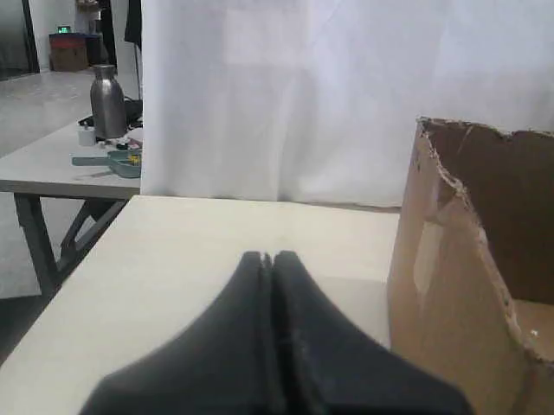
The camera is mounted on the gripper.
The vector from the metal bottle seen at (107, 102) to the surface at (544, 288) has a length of 1009 millimeters.
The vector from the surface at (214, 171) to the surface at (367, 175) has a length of 260 millimeters.
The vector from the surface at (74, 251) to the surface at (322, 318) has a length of 1024 millimeters.
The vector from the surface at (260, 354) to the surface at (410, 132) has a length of 671 millimeters.
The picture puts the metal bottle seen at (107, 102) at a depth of 1095 millimeters.
